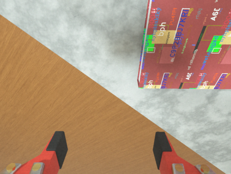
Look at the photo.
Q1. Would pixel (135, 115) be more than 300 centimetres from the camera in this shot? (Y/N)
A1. N

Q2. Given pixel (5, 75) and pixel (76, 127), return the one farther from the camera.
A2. pixel (76, 127)

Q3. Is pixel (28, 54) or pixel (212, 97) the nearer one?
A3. pixel (212, 97)

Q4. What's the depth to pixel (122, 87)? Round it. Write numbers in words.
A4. twenty-four centimetres

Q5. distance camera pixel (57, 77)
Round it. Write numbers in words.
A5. one hundred twenty centimetres

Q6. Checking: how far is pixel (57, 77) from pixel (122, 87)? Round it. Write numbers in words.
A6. one hundred eight centimetres

